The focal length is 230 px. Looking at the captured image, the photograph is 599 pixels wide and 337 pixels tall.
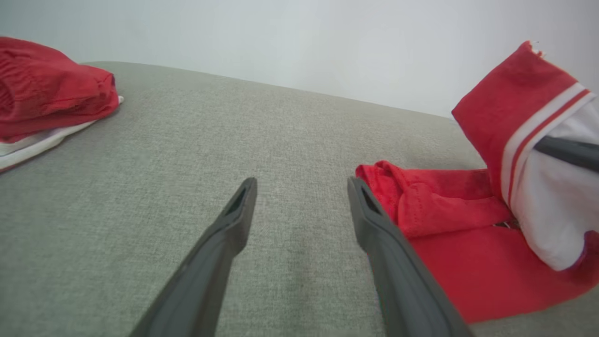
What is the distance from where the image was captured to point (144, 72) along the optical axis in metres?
0.319

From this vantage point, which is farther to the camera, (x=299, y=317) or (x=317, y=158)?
(x=317, y=158)

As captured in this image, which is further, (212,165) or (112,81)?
(112,81)

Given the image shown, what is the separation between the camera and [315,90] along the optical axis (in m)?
0.557

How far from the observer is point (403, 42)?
0.505m

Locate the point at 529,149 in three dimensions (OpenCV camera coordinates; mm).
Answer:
(164, -20, 151)

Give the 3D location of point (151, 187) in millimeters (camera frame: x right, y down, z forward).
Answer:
(-109, 7, 164)

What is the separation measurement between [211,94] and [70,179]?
0.180 meters

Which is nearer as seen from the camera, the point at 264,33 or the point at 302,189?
the point at 302,189

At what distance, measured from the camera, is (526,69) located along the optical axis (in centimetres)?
15.9

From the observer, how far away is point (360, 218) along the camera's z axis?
0.277 feet

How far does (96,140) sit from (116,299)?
14.4cm

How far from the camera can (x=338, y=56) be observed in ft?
1.695

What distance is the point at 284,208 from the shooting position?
0.174 m

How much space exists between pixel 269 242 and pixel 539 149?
200 mm

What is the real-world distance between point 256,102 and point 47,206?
0.742 feet

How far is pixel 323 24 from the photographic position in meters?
0.477
